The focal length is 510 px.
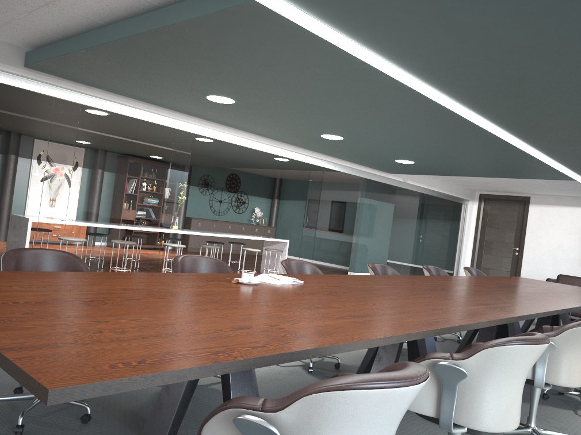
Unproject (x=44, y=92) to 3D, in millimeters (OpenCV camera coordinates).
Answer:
(-2116, -1079, 4391)

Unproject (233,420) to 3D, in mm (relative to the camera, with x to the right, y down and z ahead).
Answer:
(-129, 458, 1150)

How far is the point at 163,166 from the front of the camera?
5.34 meters

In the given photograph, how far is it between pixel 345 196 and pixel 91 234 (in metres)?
3.99

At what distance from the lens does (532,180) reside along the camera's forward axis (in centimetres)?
814

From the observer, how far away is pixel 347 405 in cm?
107

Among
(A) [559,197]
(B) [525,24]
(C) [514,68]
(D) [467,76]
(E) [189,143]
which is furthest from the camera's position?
(A) [559,197]

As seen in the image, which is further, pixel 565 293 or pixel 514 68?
pixel 565 293

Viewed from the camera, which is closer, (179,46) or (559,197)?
(179,46)

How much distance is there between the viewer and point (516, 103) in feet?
11.1

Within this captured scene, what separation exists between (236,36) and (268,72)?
641 millimetres

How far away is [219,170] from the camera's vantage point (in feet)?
43.8

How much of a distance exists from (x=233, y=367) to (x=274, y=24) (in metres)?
1.86

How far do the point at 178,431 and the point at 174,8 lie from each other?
217 centimetres

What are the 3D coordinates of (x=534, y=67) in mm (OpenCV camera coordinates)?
(1284, -792, 2690)

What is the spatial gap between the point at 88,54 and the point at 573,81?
10.1 ft

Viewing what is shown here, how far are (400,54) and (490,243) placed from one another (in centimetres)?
886

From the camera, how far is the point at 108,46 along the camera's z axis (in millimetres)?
3285

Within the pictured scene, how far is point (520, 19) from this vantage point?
2147 millimetres

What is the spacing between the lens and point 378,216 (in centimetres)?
842

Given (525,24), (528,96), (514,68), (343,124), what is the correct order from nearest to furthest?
(525,24)
(514,68)
(528,96)
(343,124)

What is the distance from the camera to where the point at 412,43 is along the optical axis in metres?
2.58
